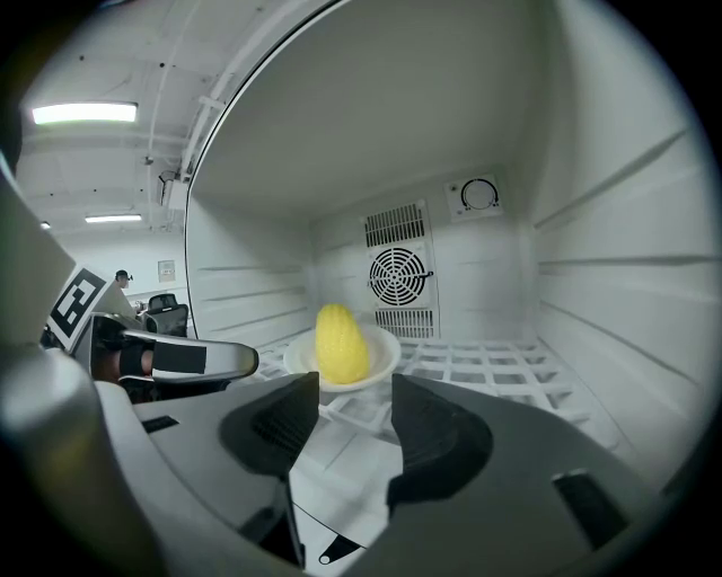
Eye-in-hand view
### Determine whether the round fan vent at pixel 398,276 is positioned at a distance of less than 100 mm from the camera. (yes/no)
No.

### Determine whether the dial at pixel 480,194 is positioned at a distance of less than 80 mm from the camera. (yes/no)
No.

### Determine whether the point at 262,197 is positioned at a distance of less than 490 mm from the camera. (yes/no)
Yes.

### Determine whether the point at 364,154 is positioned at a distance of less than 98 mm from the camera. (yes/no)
No.

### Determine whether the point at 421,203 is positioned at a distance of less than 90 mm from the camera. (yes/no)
No.

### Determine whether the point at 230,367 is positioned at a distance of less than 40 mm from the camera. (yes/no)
No.

